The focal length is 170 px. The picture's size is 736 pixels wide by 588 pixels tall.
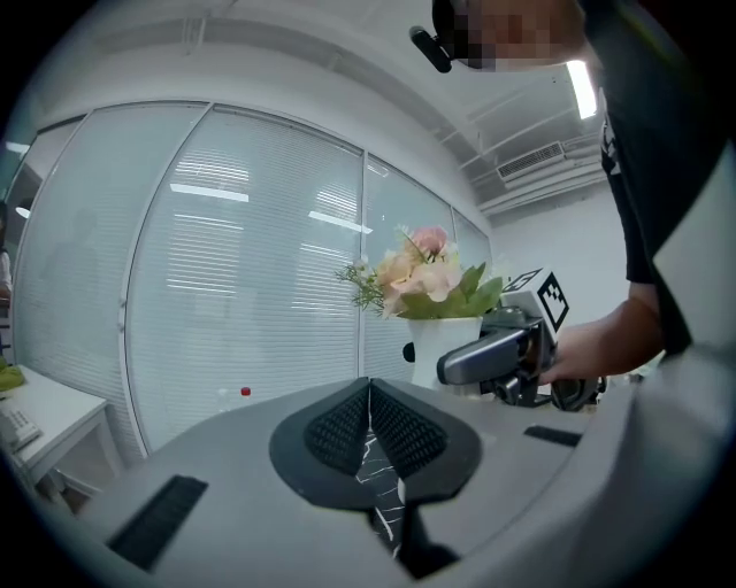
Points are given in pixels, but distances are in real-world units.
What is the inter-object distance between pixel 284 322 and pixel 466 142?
3071mm

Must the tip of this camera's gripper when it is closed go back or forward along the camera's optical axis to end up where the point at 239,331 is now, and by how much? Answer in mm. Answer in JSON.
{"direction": "forward", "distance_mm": 510}

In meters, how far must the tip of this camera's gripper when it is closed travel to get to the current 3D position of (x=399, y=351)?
1.03

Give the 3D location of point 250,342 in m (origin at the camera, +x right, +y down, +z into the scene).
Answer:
(-0.500, 0.209, 0.638)

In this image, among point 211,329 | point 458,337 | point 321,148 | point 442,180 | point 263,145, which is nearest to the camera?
point 458,337

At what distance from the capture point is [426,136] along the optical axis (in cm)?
176.1

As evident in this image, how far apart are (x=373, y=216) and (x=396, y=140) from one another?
1.10 meters

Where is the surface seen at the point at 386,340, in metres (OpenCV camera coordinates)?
(0.112, 0.285, 1.024)

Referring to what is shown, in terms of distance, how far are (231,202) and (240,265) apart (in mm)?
315

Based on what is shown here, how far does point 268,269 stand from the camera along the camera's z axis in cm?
71.2

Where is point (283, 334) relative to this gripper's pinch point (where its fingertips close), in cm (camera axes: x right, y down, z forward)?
(-38.8, 13.2, 61.2)

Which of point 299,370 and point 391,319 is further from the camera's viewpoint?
point 391,319

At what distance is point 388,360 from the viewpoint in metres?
1.02

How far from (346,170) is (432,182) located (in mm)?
1108

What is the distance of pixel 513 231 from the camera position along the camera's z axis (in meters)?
2.28

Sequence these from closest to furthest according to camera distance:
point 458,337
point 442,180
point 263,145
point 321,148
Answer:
point 458,337 → point 263,145 → point 321,148 → point 442,180

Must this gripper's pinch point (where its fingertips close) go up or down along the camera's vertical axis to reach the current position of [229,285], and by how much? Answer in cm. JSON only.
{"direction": "up", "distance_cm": 8.8}

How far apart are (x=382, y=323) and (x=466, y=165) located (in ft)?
9.62

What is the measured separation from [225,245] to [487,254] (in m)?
2.89

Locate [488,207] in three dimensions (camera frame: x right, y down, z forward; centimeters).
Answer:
(187.8, -135.8, 224.3)

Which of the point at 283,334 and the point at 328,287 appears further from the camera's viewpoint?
the point at 328,287

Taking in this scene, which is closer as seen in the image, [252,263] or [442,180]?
[252,263]

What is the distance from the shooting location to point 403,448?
0.226 ft

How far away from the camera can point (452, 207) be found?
175.3 cm

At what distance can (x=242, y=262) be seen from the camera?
0.65m

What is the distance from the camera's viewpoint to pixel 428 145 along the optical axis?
1.74 meters

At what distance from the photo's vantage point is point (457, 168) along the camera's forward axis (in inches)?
83.21
